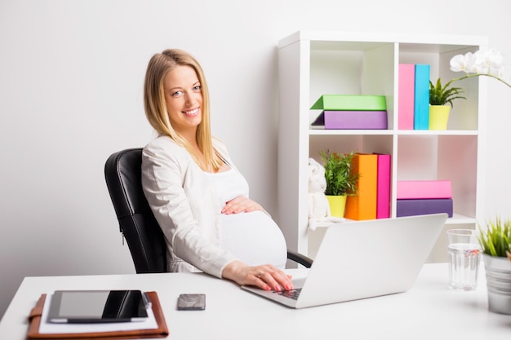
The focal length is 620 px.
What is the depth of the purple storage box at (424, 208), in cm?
288.9
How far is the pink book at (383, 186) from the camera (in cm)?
283.6
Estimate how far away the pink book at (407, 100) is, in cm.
283.4
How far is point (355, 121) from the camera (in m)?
2.785
